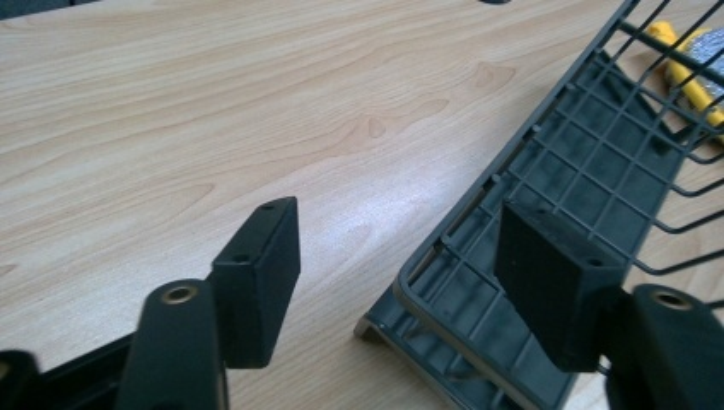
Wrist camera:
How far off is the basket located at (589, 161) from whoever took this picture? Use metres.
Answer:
0.233 metres
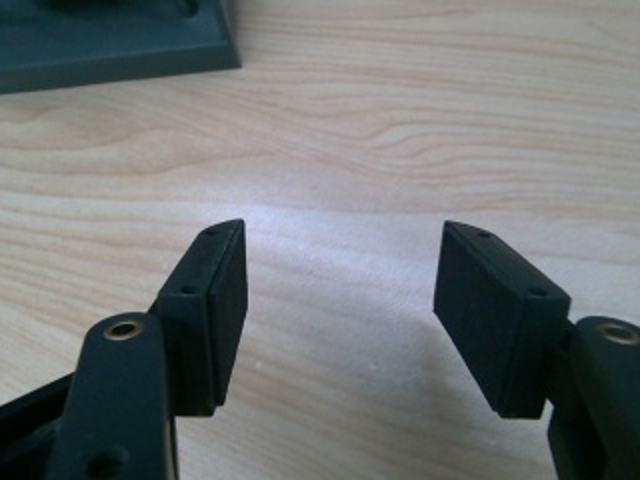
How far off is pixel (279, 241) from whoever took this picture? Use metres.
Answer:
0.144 metres
